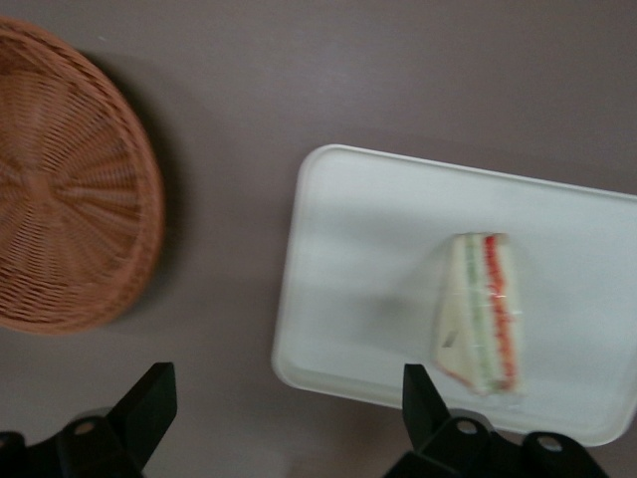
If I'm looking through this camera, how far away is the basket at [83, 196] in centimeters?
39.3 centimetres
Estimate the left/right move needed to align the gripper with the basket at [83, 196]. (Unit: centimeters)
left: 23.0 centimetres
